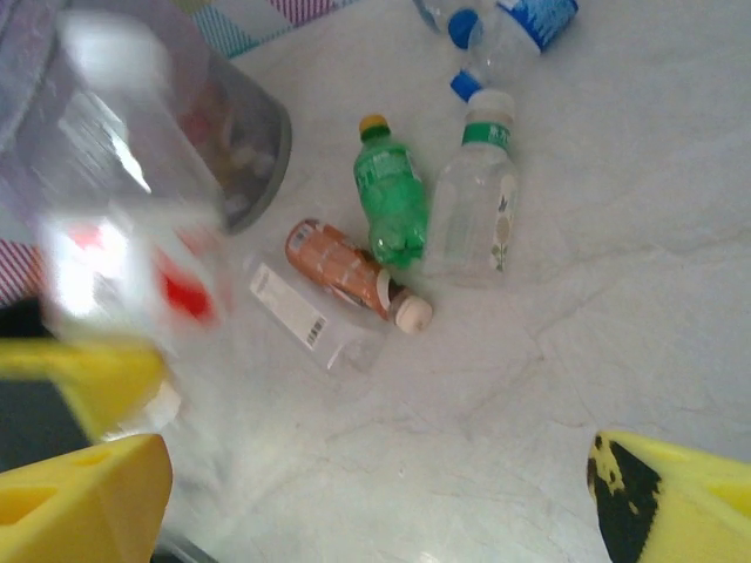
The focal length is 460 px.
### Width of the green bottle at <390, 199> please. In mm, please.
59 mm

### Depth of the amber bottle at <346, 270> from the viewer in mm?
428 mm

